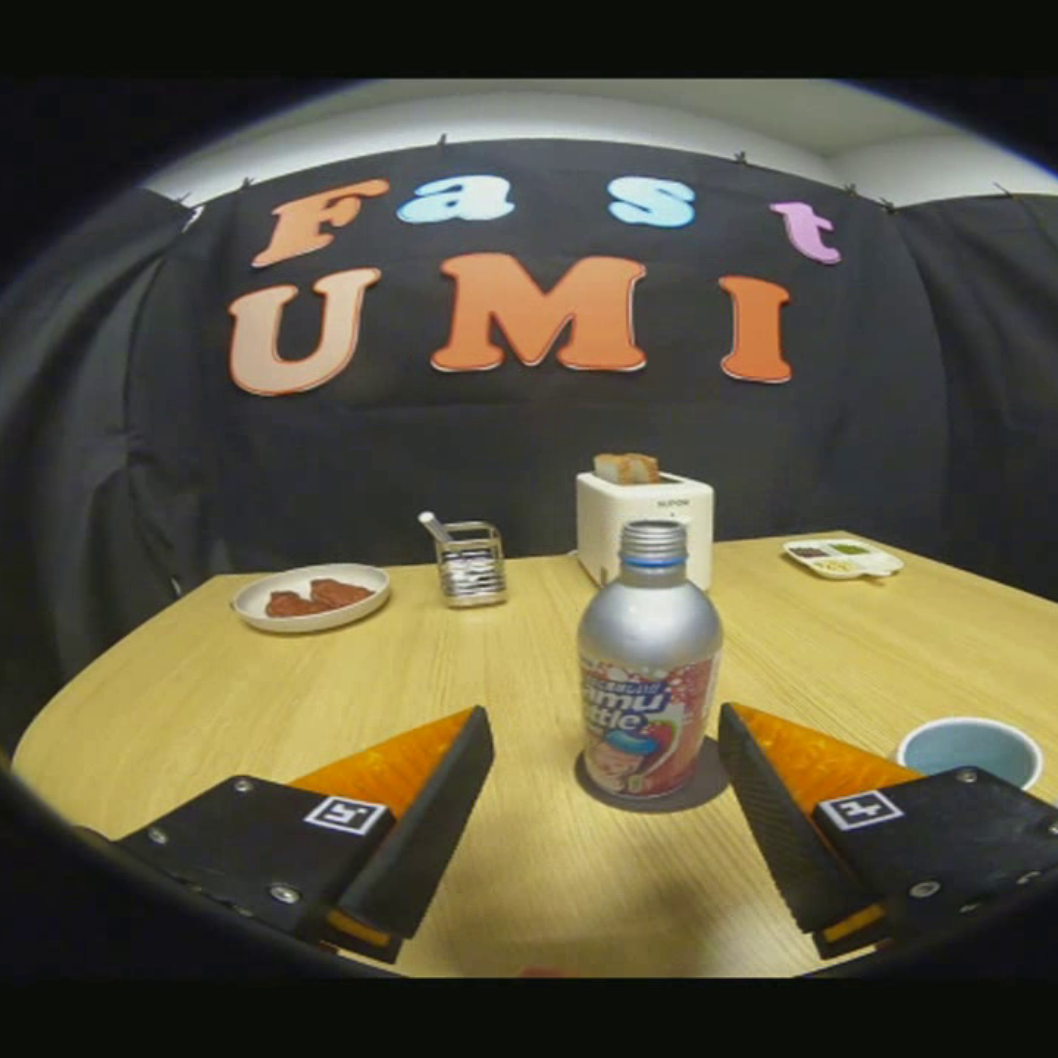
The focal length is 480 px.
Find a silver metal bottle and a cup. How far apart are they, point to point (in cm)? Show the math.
Silver metal bottle: at (648, 669), depth: about 18.9 cm
Cup: at (972, 748), depth: about 14.1 cm
Difference in the image plane: about 15.0 cm
Depth difference = 18.9 - 14.1 = 4.8 cm
Straight-line distance = sqrt(difference in the image plane^2 + depth difference^2) = sqrt(15.0^2 + 4.8^2) = 15.7 cm
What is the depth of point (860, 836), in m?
0.06
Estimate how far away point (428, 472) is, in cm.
72.6
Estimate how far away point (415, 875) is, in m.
0.07
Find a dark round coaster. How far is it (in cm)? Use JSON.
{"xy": [654, 797], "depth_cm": 22.3}
